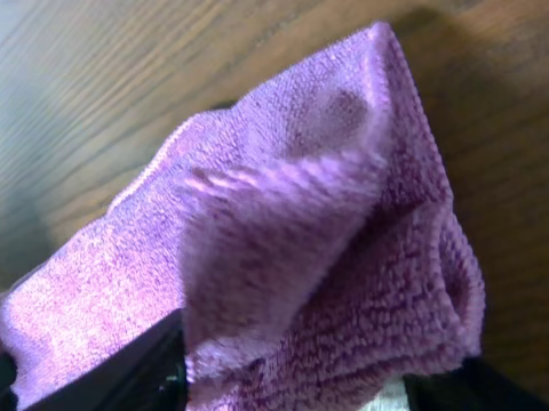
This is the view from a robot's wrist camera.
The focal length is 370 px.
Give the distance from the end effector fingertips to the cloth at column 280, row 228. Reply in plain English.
The gap from the gripper tips to the cloth at column 280, row 228 is around 1.2 in.
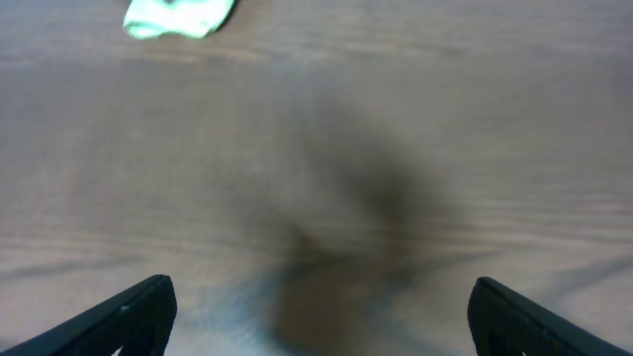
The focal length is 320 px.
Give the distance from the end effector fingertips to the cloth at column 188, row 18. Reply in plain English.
The gap from the gripper tips to the cloth at column 188, row 18 is around 11.8 in.
